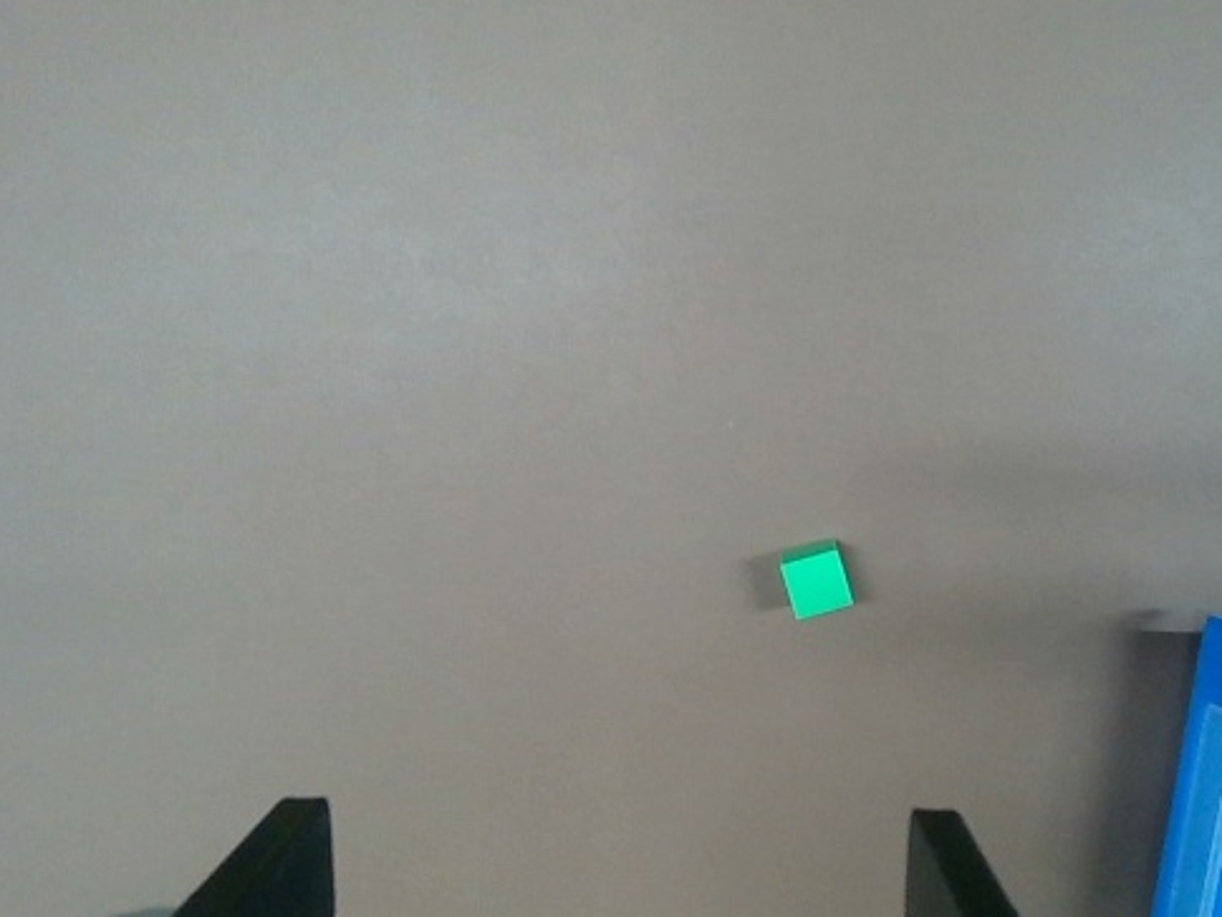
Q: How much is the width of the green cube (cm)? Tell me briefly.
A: I'd put it at 3.5 cm.
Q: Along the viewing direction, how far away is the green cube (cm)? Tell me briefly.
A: The green cube sits about 57.3 cm away.
